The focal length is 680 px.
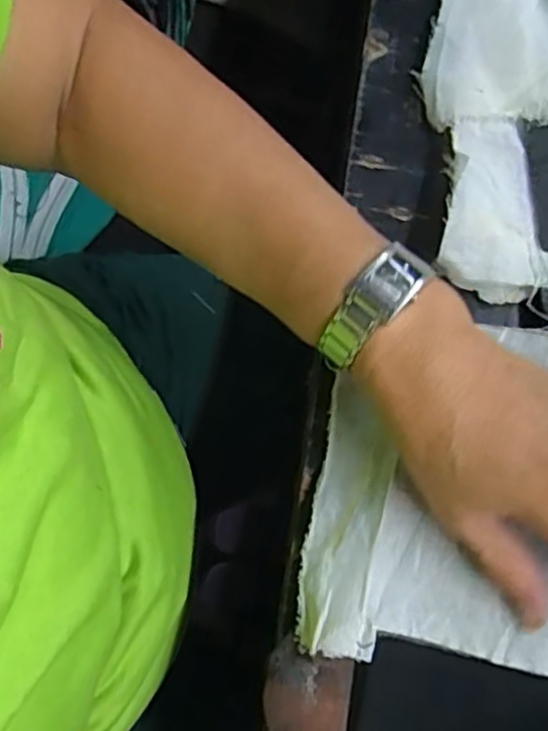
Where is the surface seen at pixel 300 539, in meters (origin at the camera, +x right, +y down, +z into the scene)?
(0.014, 0.084, 0.315)

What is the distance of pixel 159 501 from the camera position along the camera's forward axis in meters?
0.368

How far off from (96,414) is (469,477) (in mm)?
191

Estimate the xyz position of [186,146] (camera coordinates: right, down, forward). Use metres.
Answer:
(-0.035, -0.090, 0.299)

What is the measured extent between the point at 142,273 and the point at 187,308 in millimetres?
39

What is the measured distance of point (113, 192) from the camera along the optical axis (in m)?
0.329

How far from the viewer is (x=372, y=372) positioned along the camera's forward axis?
26.9 cm

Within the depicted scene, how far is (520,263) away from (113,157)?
0.651ft

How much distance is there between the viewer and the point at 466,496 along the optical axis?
260 millimetres

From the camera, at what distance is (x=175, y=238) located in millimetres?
326

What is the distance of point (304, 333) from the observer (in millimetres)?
300

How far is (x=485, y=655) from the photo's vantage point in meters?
0.280

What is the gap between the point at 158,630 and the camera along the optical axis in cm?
35.6

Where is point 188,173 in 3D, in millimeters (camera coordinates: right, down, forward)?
(-35, -80, 304)

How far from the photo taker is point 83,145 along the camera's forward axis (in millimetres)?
319

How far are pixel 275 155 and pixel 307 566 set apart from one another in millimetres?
179
